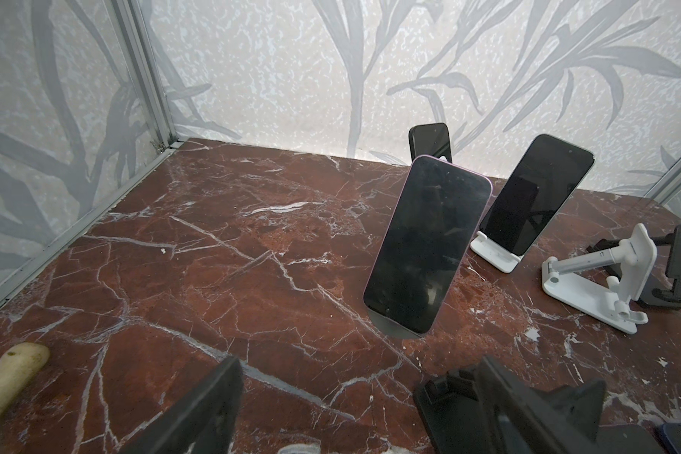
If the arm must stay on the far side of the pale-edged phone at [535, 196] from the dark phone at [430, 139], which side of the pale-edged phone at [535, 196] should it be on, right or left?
right

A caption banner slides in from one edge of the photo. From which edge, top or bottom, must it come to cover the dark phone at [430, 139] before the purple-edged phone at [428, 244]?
top

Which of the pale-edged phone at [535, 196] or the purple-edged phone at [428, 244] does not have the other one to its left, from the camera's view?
the purple-edged phone

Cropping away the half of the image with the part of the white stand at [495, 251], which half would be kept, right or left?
left

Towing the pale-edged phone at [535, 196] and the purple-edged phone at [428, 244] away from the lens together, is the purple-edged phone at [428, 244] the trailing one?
yes

